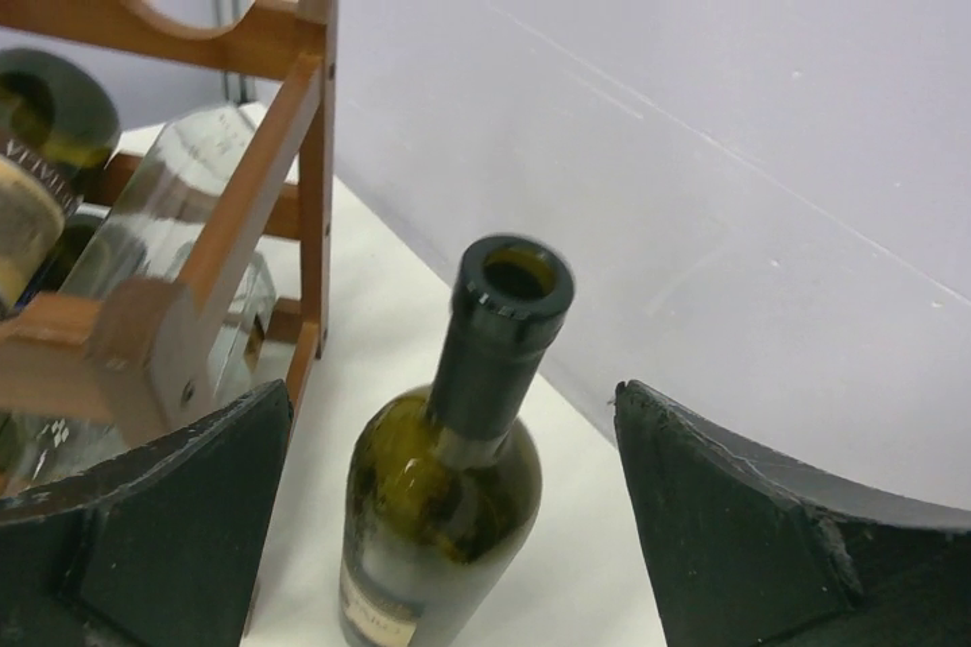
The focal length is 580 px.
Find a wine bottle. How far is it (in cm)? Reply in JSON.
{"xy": [445, 481], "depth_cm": 19.4}
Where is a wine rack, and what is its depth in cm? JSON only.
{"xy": [96, 360], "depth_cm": 13.6}
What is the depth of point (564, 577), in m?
0.39
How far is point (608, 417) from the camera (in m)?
0.48
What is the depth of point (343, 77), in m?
0.56
